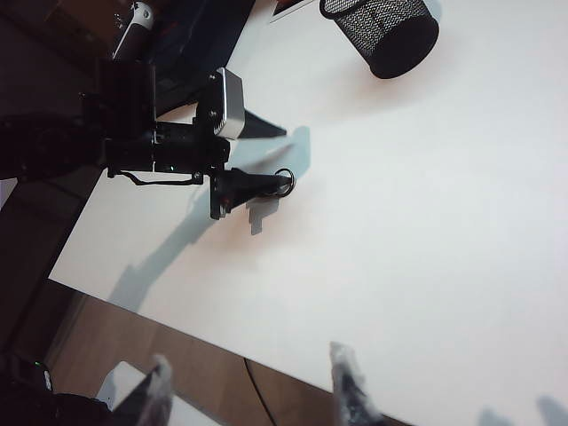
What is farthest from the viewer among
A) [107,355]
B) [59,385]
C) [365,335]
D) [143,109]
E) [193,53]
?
[59,385]

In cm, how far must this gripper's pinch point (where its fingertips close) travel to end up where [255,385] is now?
131.0

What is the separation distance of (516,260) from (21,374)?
0.510m

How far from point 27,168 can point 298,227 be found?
270 millimetres

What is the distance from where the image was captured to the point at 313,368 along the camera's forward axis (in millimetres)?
349

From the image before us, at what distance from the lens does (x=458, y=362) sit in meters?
0.275

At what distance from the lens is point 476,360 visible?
26.8 cm

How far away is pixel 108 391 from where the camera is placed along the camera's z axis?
545 mm

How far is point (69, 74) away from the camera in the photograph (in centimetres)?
266.9

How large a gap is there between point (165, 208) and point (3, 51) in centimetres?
246.6

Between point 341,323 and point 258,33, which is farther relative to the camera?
point 258,33

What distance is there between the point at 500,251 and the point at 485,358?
75 mm

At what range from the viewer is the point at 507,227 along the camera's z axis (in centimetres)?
29.3

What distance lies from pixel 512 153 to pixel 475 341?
0.147 metres

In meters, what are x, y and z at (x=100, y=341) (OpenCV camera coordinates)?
(-1.011, 0.696, 2.178)

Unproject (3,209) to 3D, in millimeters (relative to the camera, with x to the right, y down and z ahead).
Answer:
(-1735, -16, 2456)

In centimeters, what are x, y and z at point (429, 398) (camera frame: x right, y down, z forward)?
(9.6, 12.8, 27.6)

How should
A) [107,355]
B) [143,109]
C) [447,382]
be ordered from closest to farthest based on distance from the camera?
[447,382] → [143,109] → [107,355]

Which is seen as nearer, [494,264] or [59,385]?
[494,264]

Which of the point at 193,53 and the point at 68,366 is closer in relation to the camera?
the point at 193,53

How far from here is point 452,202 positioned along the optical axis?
1.085 ft

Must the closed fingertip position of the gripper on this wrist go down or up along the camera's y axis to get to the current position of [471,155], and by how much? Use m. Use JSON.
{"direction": "up", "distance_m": 0.084}

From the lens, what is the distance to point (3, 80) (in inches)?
94.92

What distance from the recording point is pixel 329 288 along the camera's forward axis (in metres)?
0.375

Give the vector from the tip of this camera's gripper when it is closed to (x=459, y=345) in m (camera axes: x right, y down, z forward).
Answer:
(0.126, 0.055, 0.183)

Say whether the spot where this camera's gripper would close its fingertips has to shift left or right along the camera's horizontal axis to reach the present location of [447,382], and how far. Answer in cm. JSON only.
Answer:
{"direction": "right", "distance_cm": 11.6}

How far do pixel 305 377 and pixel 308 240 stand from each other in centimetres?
13.6
